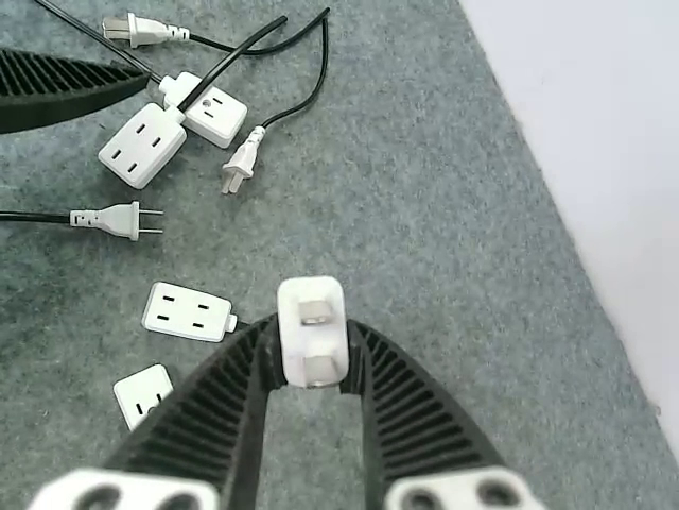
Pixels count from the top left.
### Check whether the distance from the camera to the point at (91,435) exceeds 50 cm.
nope

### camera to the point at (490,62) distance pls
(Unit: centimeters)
46 cm

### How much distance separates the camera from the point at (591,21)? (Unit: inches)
15 in

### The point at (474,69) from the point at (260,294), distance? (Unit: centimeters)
31 cm

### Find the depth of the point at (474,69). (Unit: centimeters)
48 cm

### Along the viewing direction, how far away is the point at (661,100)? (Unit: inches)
14 in

